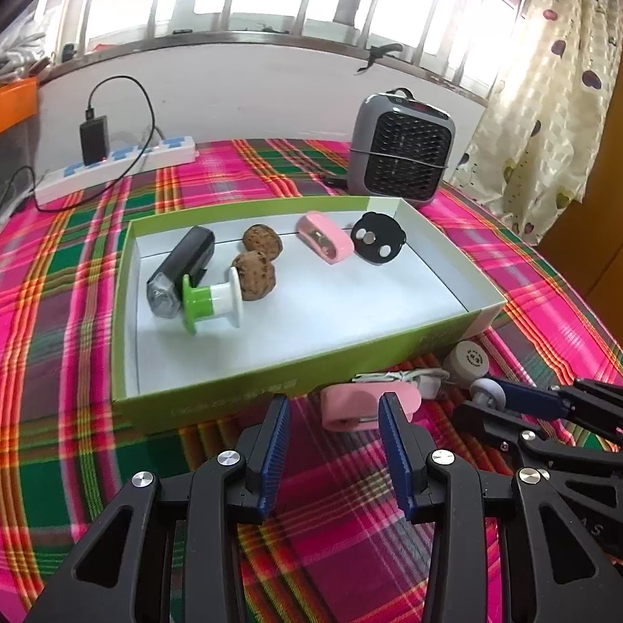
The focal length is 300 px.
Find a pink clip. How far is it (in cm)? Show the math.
Position in the image: (333, 245)
Edges: (313, 250), (336, 224)
Apparent size = sqrt((336 - 313)**2 + (250 - 224)**2) = 35 px
Physical size ~ 2.7 cm
Distance = focal length * physical size / apparent size = 300 * 2.7 / 35 = 23.1 cm
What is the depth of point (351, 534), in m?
0.108
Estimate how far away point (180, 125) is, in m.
0.394
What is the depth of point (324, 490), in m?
0.120
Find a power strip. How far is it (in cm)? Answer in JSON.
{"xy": [173, 152], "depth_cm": 30.5}
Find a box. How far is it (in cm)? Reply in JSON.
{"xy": [333, 323], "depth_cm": 18.6}
